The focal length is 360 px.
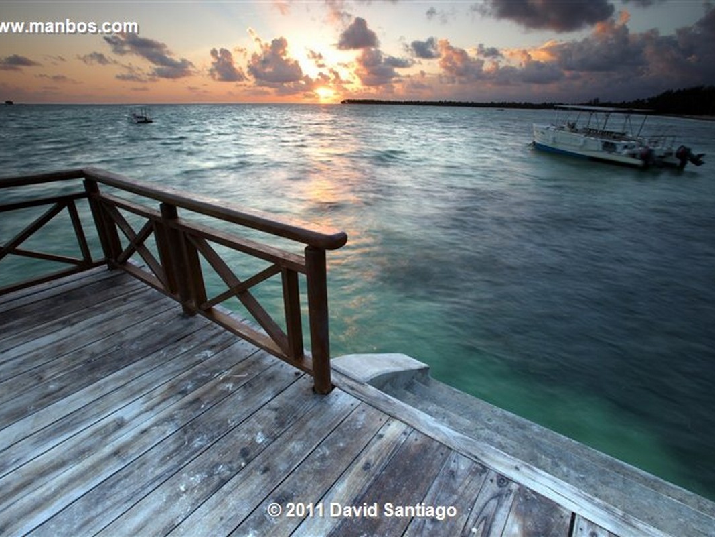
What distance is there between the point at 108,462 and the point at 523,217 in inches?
673

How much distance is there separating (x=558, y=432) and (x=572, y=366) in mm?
1725

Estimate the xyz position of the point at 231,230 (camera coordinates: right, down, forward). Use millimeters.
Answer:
(-4719, -1443, 13560)

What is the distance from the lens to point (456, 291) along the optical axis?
8885 millimetres

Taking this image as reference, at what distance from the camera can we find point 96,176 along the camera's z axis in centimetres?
372

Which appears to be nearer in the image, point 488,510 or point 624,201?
point 488,510

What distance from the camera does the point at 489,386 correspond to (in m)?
5.71

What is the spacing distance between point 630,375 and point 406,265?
5875mm

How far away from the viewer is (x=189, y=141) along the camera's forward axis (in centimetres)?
4181

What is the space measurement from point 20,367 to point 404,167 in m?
28.3

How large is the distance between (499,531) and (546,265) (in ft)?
33.8

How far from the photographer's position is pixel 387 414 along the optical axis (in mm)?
2455

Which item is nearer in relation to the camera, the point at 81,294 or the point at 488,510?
the point at 488,510

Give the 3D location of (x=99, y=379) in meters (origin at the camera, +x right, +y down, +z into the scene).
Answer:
(-1.99, 0.85, 2.80)

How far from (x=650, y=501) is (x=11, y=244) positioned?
6.41m

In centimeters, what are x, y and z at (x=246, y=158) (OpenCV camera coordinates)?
(-978, -974, 3182)

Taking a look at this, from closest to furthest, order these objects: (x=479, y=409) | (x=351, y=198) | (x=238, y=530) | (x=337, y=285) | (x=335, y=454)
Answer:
1. (x=238, y=530)
2. (x=335, y=454)
3. (x=479, y=409)
4. (x=337, y=285)
5. (x=351, y=198)

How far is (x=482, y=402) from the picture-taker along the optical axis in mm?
4056

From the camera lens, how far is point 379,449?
221 centimetres

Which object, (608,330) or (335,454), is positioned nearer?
(335,454)

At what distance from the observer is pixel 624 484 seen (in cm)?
299

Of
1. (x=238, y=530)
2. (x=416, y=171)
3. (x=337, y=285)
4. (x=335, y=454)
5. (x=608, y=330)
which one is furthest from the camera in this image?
(x=416, y=171)

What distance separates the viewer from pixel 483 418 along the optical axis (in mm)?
3741
